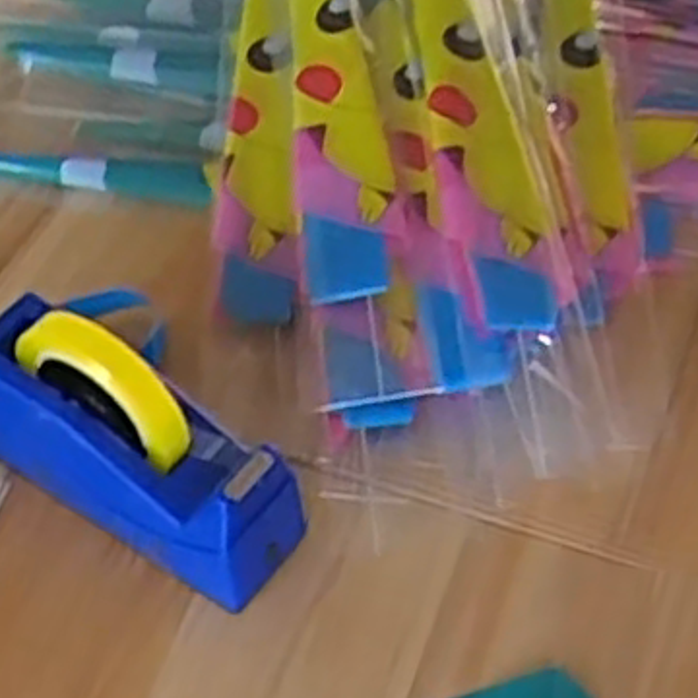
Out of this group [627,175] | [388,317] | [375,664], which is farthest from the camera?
[627,175]

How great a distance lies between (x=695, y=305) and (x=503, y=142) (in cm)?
17.8

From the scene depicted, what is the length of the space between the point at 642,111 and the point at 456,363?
31.3 centimetres

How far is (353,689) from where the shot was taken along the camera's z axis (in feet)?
2.237

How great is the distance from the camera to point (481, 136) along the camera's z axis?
84.3 cm

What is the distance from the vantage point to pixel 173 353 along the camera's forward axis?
839 millimetres

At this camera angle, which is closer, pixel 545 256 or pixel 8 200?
pixel 545 256

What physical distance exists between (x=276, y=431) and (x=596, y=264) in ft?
0.826

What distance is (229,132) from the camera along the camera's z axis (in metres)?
0.930

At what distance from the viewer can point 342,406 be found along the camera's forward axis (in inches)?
29.63

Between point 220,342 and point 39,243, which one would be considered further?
point 39,243

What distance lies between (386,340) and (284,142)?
0.611ft

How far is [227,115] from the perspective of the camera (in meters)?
0.956

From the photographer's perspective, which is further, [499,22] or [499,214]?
[499,22]

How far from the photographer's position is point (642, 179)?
35.69 inches

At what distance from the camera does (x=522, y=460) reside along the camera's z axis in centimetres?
73.6

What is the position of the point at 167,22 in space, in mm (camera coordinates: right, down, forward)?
(-153, -273, 1040)

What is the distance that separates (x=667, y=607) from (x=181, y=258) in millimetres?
421

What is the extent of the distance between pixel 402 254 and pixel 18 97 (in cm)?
37.1

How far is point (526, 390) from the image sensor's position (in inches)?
29.58

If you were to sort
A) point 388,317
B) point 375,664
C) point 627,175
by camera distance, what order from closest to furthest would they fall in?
point 375,664 < point 388,317 < point 627,175

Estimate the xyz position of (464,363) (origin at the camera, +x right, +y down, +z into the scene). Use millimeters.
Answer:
(74, 10, 766)

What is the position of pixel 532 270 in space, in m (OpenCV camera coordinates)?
(0.119, -0.050, 0.783)
